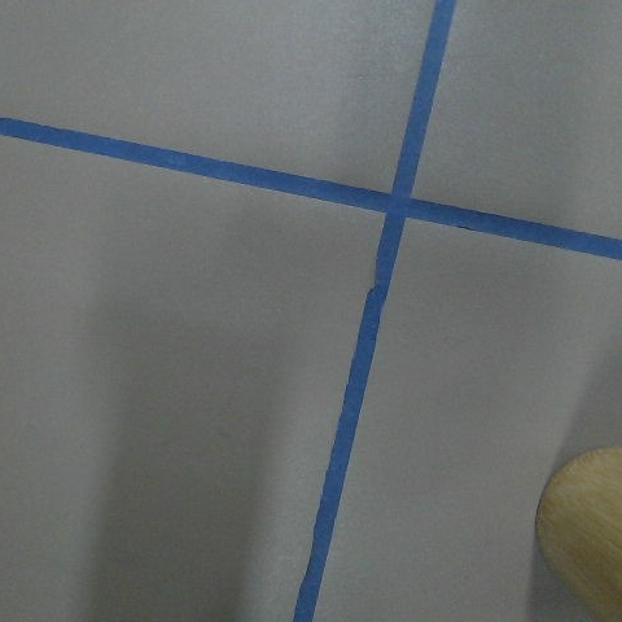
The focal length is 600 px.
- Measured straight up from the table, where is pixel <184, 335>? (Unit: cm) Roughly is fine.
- Its height is 0 cm.
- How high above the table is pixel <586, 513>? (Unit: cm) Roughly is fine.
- It's 4 cm up.
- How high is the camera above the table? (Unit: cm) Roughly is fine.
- The camera is at 32 cm.
